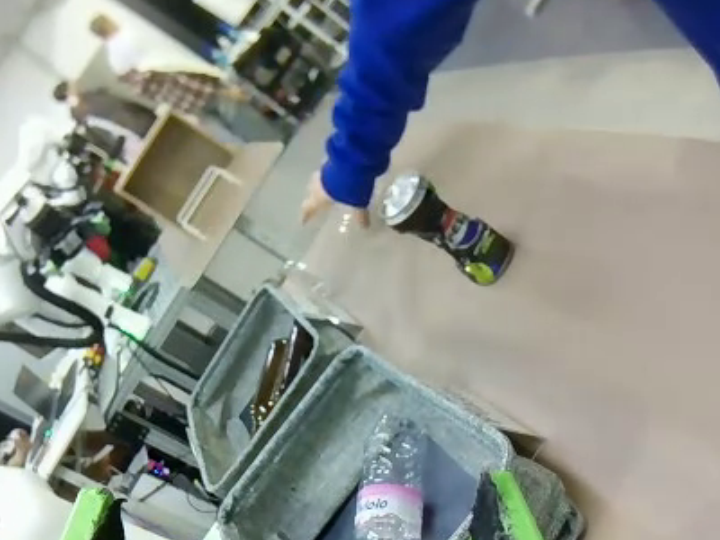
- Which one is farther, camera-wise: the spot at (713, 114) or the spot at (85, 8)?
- The spot at (85, 8)
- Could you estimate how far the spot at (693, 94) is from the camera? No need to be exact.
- Roughly 6 ft
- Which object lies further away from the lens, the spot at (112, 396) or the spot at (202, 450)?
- The spot at (112, 396)
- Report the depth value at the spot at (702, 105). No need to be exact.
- Roughly 6 ft
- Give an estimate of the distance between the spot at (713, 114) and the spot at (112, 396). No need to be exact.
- Roughly 7 ft
